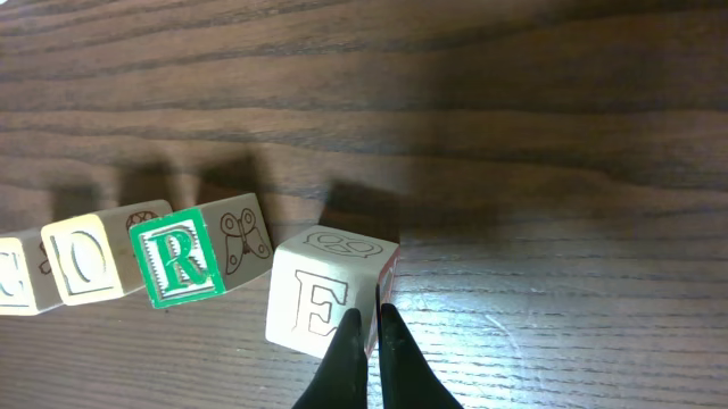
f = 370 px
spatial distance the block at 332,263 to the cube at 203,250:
4.1 centimeters
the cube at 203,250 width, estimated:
2.7 centimeters
